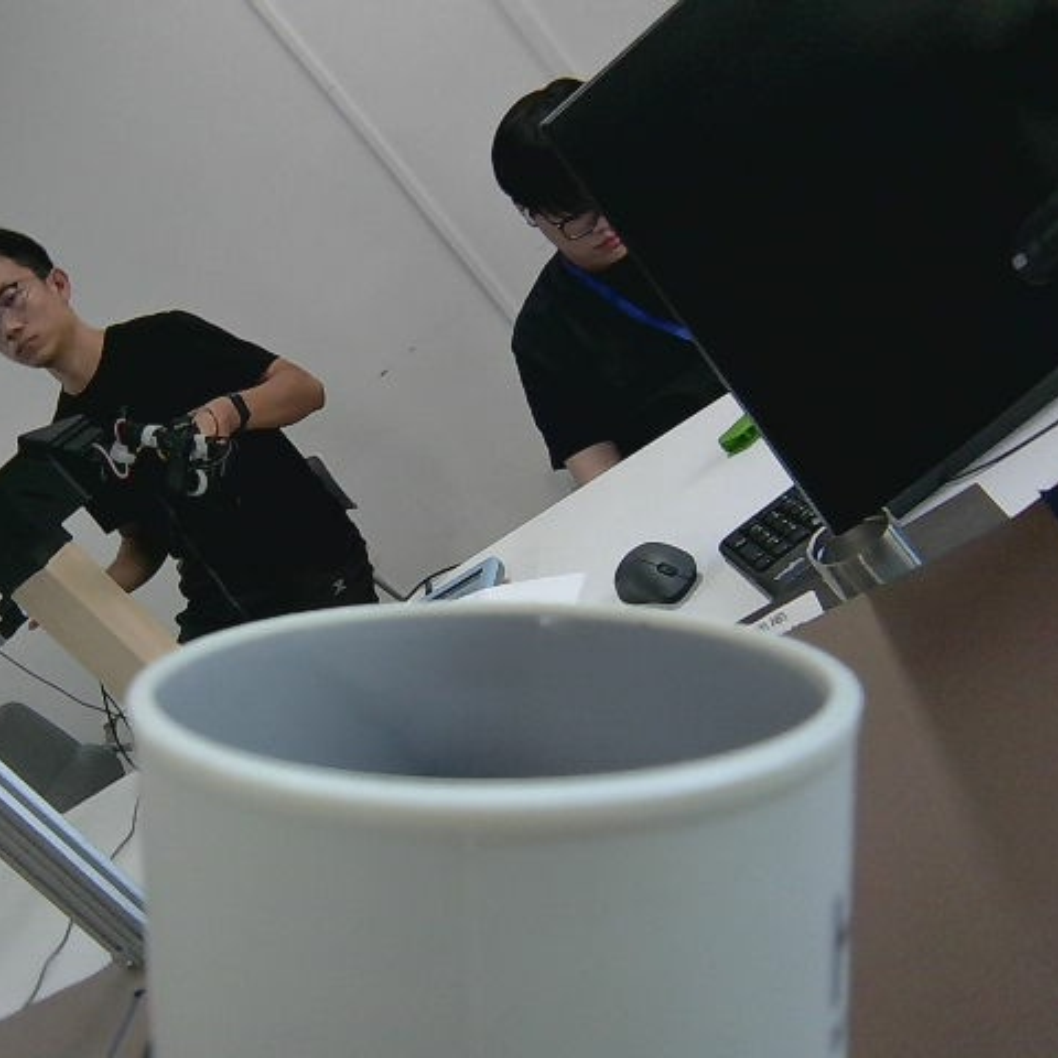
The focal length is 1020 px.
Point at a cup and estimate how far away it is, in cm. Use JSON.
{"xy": [452, 827], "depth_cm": 9.1}
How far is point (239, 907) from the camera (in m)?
0.099
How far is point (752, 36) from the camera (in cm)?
55.3
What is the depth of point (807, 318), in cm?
60.1
